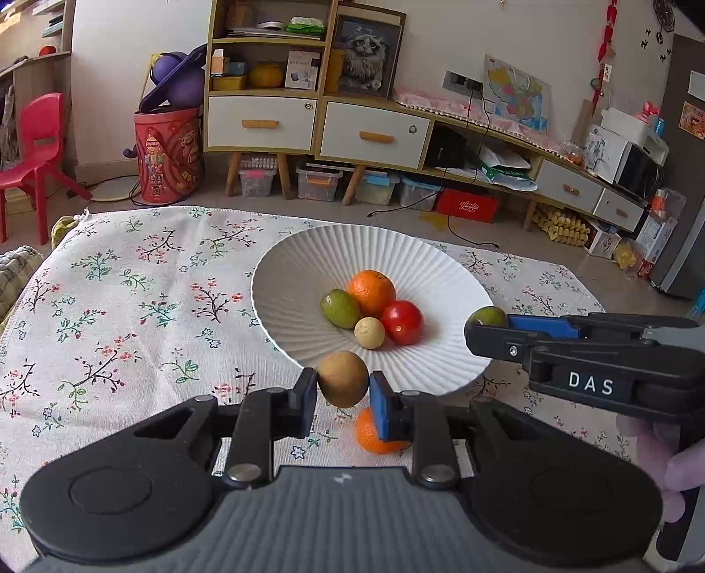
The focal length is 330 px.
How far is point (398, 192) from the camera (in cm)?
130.2
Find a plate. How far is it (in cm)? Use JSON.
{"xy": [317, 261], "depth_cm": 31.4}
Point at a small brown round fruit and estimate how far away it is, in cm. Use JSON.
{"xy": [343, 377], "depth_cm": 14.8}
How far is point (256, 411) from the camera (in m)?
0.09
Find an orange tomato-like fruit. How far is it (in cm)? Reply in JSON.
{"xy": [373, 291], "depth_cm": 27.9}
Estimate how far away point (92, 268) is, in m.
0.27
